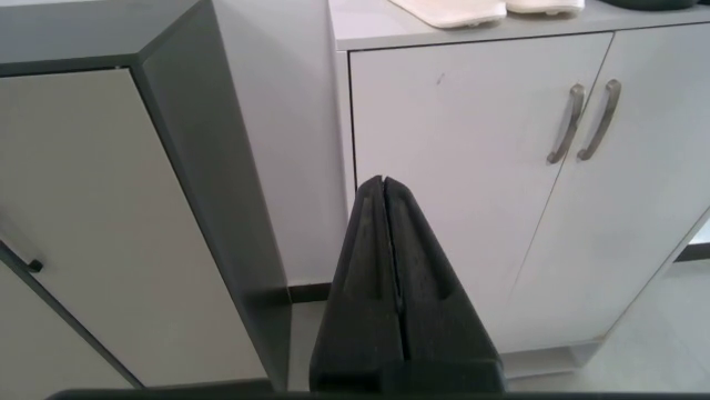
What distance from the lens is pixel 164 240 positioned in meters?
0.380

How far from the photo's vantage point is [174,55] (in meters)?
0.330

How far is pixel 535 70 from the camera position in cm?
30.7

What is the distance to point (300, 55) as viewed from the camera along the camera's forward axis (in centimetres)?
50.1

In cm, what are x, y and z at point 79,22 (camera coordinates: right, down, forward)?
(-27.1, -17.7, 34.9)

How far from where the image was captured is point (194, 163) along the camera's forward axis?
359mm

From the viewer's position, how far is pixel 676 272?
82.6 cm

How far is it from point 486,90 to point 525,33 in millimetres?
51

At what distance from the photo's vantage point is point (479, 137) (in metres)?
0.341

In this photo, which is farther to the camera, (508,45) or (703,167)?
(703,167)

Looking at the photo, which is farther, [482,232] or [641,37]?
[482,232]

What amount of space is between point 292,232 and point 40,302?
1.255 ft

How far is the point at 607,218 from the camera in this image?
16.86 inches

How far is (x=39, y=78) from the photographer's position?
0.889 feet

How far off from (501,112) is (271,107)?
345 millimetres

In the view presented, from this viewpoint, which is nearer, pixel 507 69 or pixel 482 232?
pixel 507 69

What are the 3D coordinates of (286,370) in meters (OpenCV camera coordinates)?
(-0.134, 0.323, 0.698)

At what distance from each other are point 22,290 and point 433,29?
1.688 feet

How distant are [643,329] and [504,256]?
535 millimetres

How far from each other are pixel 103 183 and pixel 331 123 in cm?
33.3

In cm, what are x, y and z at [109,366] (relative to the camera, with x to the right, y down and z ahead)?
(-36.0, 23.7, 52.0)
